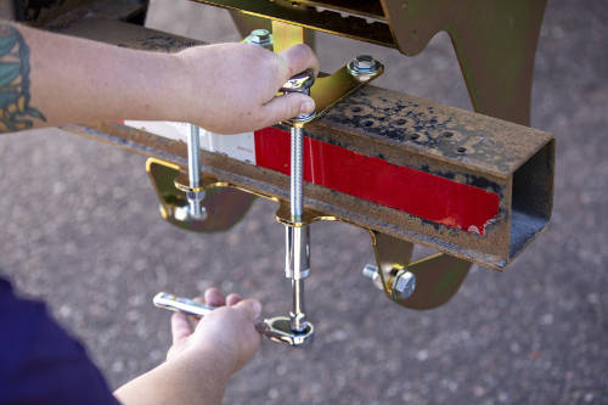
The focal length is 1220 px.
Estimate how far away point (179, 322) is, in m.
1.600
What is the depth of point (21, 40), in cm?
120.7
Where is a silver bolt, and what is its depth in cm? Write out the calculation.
Location: (195, 175)
Edges: (192, 124), (196, 218)
Apparent size = sqrt((196 - 192)**2 + (218 - 124)**2) = 94 px
Physical size ~ 11.5 cm
Depth = focal length * physical size / apparent size = 1220 * 11.5 / 94 = 149.3 cm
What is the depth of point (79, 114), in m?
1.246
